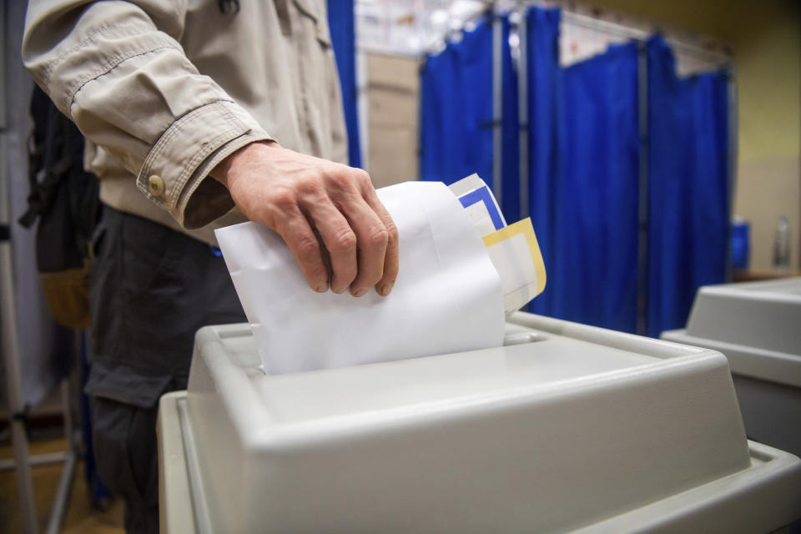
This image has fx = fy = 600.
Q: Out of the white envelope and the hanging bag, which one is the farther away?
A: hanging bag
Q: When you look at this photo, can you tell me which of the two, pixel 264,270 or pixel 50,228, is positioned farther away from the camera that took it?
A: pixel 50,228
Q: Camera-to-sleeve cuff range? Give it in centimeters. Just the number.
A: 49.4
